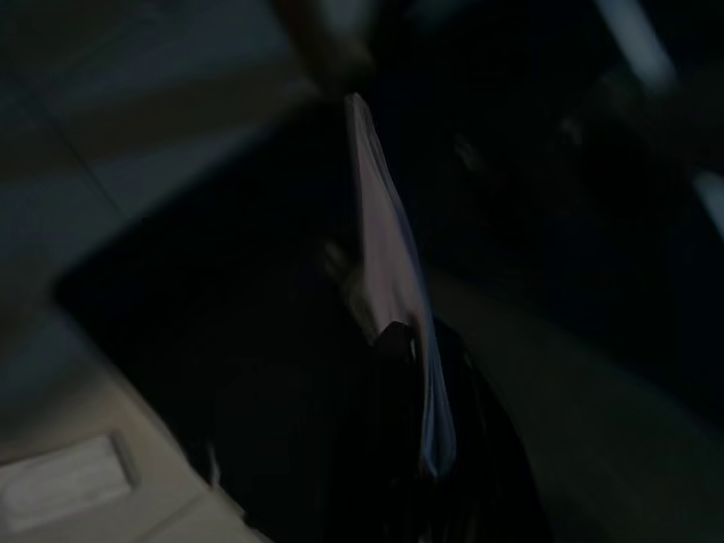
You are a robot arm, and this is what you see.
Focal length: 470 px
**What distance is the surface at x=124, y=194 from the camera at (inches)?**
Its depth is about 23.8 inches.

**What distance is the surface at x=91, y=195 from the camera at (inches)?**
Its depth is about 23.5 inches.

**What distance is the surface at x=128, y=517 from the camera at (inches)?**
Its depth is about 24.7 inches.

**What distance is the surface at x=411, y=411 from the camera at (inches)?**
Its depth is about 3.1 inches.

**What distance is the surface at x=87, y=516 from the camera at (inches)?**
Its depth is about 24.7 inches.

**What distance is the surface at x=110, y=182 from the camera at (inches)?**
Its depth is about 23.7 inches.

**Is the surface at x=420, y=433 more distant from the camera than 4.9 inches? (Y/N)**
N.

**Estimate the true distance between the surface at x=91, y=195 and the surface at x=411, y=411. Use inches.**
Around 25.2 inches.

